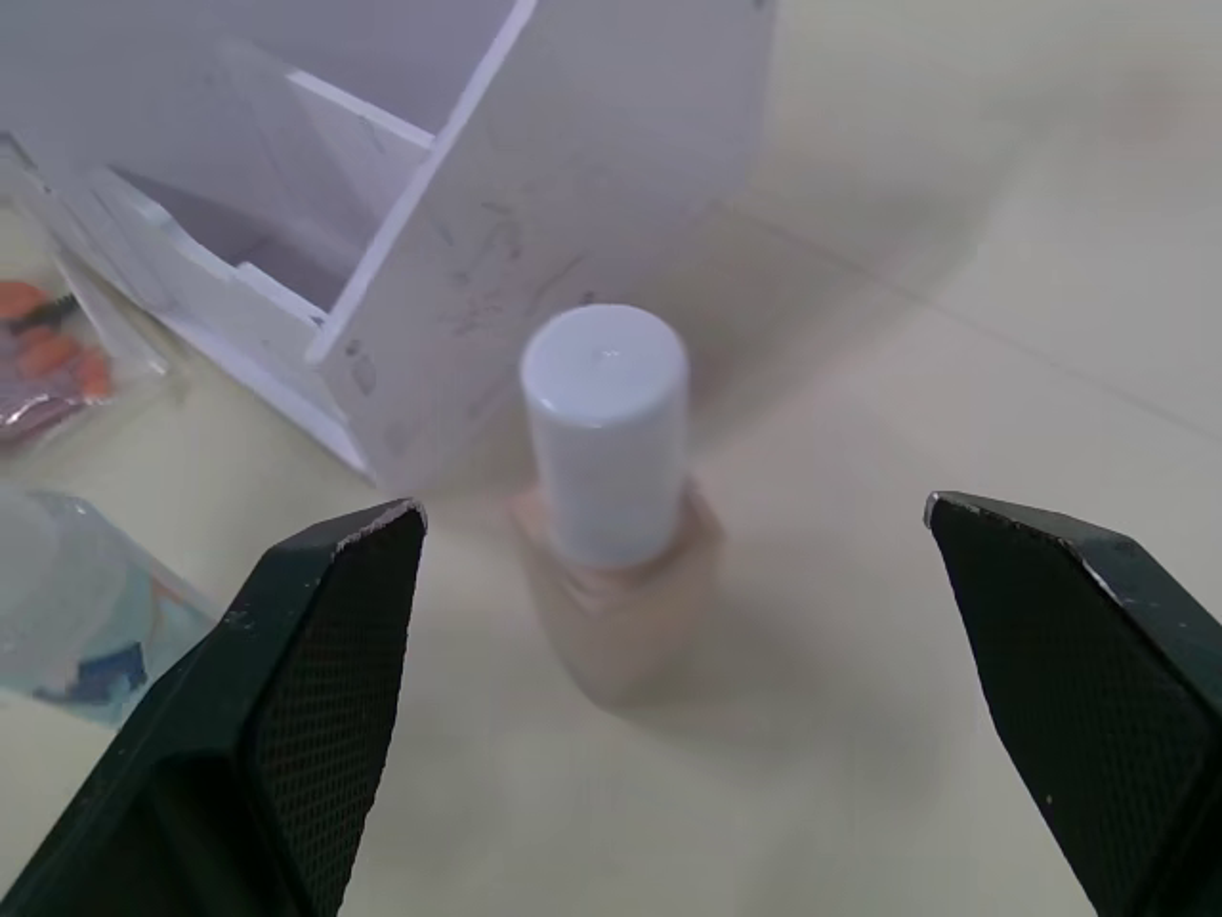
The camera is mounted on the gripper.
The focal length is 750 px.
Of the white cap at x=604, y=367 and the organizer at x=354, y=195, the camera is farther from the organizer.
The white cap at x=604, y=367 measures 2.3 cm across.
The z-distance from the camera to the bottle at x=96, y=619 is 12.4 cm.
